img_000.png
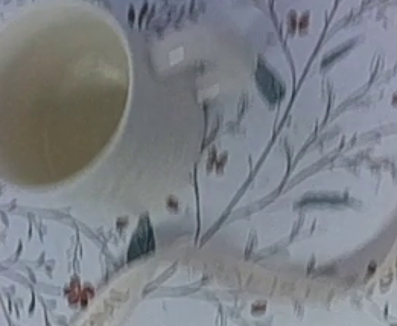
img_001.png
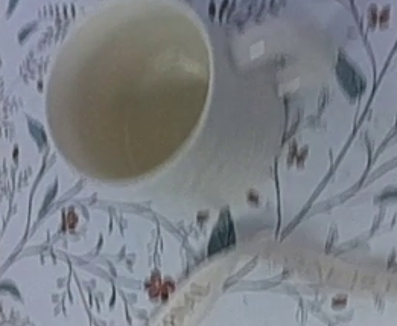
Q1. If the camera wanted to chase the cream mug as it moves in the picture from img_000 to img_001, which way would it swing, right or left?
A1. right

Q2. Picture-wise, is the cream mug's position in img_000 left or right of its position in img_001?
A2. left

